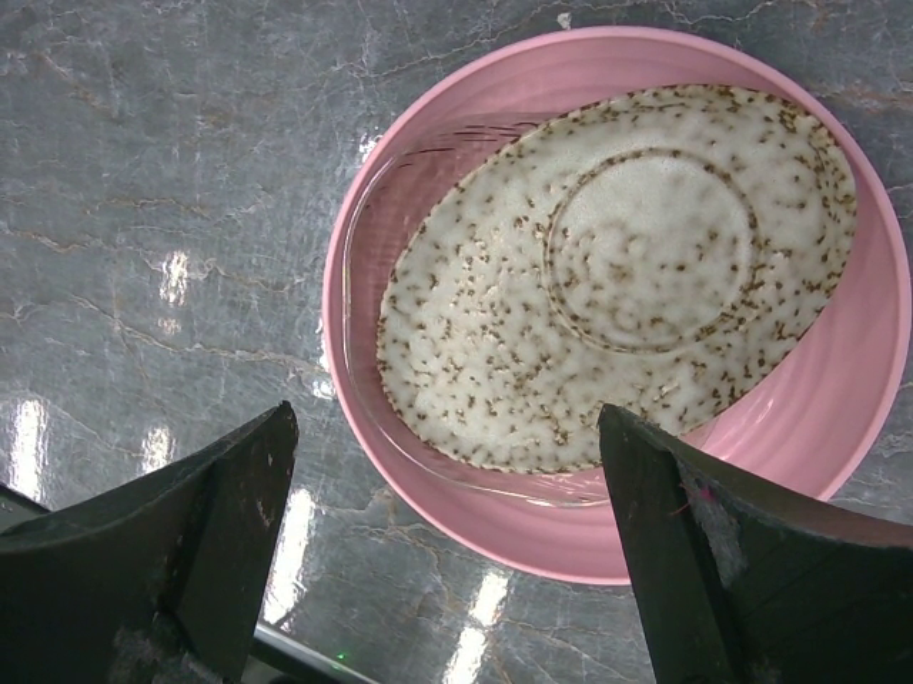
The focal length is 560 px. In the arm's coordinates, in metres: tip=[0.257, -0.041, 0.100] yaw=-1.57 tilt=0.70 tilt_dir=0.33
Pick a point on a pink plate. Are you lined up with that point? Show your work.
Pink plate: at (803, 428)
Going straight down, the gripper lands at: (495, 359)
Offset right in the image ≈ 0.112 m
Offset up in the image ≈ -0.022 m
Image right, in the arm's axes = (cos(yaw), sin(yaw)) = (cos(-1.57), sin(-1.57)) = (0.001, -1.000)
Image up, in the arm's axes = (-sin(yaw), cos(yaw)) = (1.000, 0.001)
Move = offset right * image right + offset up * image up = 0.112 * (0.001, -1.000) + (-0.022) * (1.000, 0.001) = (-0.022, -0.112) m
New position = tip + move = (0.257, -0.041) + (-0.022, -0.112) = (0.235, -0.153) m
Distance to move = sqrt((-0.022)^2 + (-0.112)^2) = 0.114 m
Lined up (within 0.02 m)? 0.114 >= 0.02, so no
